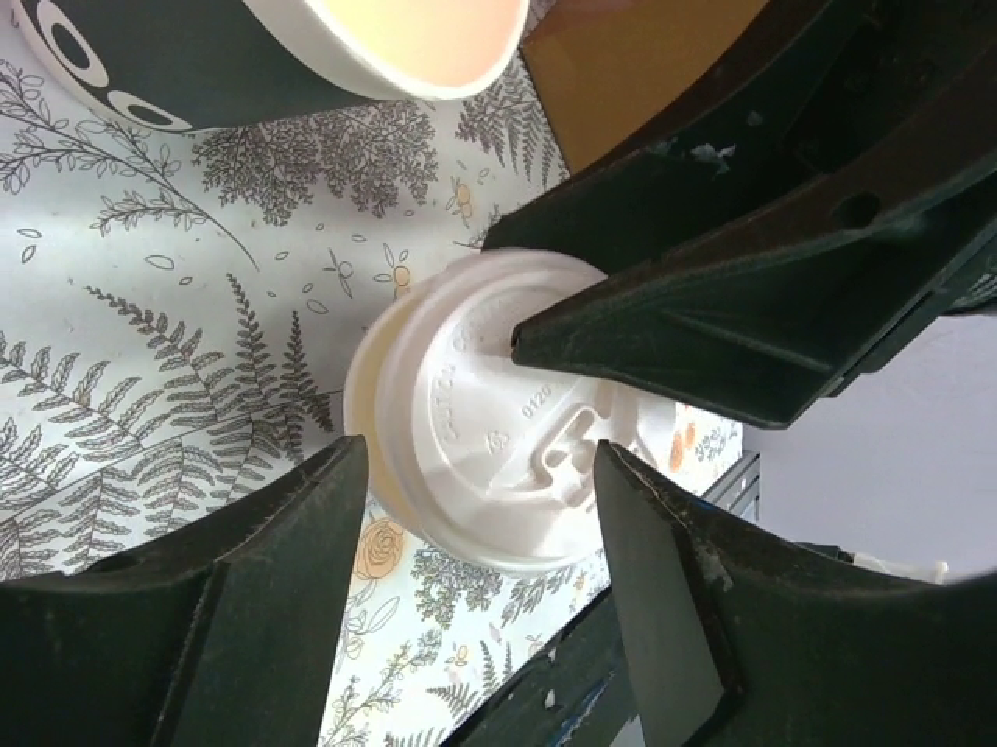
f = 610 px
From the hand's current position, the cup at x=172, y=66 is to the left.
The forward distance from the fingertips along the gripper's pointing direction to the cup at x=172, y=66 is 5.3cm.
The gripper's remaining advance to be level with the white lid at x=483, y=431 is 1.0cm.
